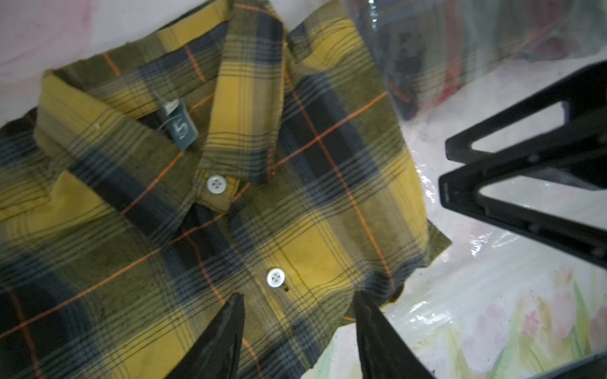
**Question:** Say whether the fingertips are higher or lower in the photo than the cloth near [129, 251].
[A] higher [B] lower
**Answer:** [B] lower

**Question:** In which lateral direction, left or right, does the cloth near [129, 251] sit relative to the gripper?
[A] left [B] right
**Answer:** [A] left

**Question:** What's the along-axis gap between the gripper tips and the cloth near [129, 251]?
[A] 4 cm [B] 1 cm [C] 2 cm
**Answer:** [A] 4 cm

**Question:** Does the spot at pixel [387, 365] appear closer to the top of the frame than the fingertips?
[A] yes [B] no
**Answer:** [B] no

